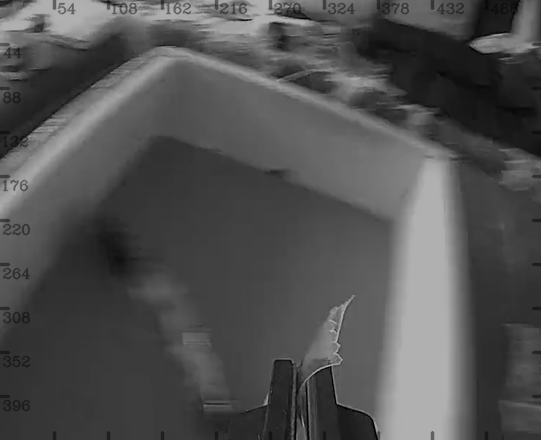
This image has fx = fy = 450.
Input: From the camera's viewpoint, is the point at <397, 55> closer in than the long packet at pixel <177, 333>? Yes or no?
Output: no
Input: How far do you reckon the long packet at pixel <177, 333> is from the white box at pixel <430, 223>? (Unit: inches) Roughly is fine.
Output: approx. 9 inches
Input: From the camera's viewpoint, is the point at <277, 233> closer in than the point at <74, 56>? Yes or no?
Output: yes
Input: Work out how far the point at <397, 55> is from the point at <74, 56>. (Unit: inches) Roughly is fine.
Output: approx. 28 inches
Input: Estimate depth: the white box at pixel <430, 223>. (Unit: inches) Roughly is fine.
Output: approx. 15 inches
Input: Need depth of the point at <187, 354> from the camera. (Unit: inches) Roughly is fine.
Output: approx. 12 inches
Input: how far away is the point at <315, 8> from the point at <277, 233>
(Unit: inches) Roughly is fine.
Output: approx. 39 inches
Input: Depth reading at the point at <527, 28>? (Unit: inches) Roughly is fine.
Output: approx. 45 inches
